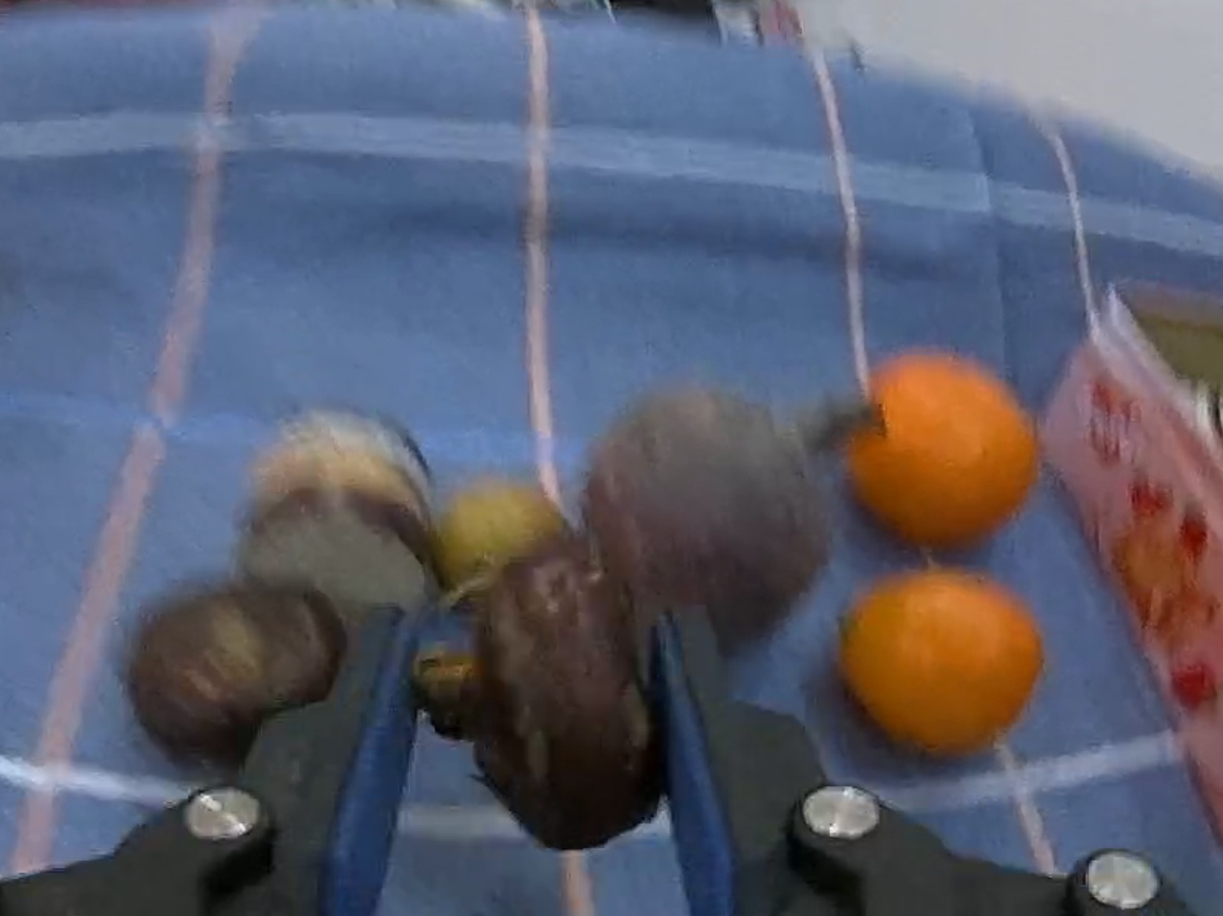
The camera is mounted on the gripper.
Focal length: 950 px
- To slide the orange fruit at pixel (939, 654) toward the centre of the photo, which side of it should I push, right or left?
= right
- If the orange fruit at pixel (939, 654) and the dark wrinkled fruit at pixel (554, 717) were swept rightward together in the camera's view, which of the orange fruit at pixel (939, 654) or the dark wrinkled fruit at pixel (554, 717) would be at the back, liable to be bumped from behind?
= the dark wrinkled fruit
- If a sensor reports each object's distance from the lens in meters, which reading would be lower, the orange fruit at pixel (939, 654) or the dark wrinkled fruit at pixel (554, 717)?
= the dark wrinkled fruit
